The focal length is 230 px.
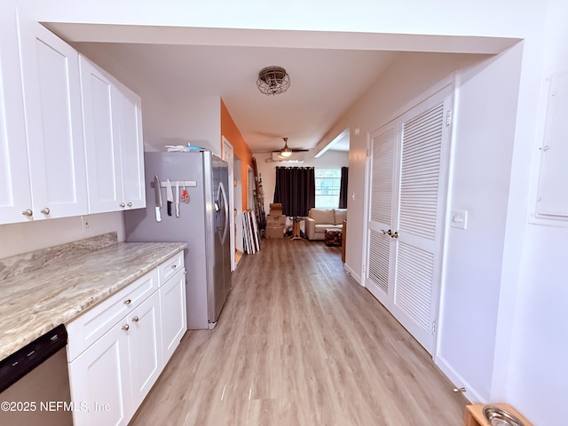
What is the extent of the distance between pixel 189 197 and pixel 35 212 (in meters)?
1.07

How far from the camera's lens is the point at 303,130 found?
15.9 feet

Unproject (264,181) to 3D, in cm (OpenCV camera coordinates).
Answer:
(-61, -101, 736)

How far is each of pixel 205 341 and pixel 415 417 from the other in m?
1.62

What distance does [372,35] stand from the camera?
1.18m

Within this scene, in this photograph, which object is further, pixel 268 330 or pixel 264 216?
pixel 264 216

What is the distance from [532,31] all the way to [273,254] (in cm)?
441

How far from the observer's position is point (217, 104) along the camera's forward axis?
117 inches

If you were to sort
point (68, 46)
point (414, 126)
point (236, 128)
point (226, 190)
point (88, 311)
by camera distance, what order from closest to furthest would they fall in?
1. point (88, 311)
2. point (68, 46)
3. point (414, 126)
4. point (226, 190)
5. point (236, 128)

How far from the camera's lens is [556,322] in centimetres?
110

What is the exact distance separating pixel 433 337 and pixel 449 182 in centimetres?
119

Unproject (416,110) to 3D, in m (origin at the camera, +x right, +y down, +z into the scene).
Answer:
(1.15, -0.88, 1.99)

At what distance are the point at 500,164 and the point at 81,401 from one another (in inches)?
89.2

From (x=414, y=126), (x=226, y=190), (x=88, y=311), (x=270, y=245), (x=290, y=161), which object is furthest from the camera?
(x=290, y=161)

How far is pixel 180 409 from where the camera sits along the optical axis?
1390mm

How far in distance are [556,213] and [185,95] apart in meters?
3.42

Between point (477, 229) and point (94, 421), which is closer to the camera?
point (94, 421)

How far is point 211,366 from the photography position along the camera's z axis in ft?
5.70

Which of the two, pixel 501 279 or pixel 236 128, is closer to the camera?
pixel 501 279

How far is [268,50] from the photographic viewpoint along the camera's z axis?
6.73 ft

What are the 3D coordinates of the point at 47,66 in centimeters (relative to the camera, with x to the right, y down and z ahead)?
(-112, -69, 109)

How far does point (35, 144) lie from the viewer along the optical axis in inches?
40.4

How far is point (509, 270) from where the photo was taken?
1.25 meters
